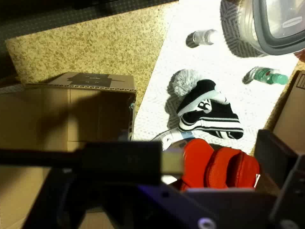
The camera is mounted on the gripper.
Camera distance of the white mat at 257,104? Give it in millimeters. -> around 651 millimeters
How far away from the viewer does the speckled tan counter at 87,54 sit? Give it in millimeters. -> around 552 millimeters
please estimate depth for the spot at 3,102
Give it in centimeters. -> around 33.3 centimeters
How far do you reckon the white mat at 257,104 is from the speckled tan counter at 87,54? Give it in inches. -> around 18.5 inches
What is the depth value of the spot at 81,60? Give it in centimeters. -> around 55.3 centimeters
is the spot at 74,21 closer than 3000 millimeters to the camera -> yes
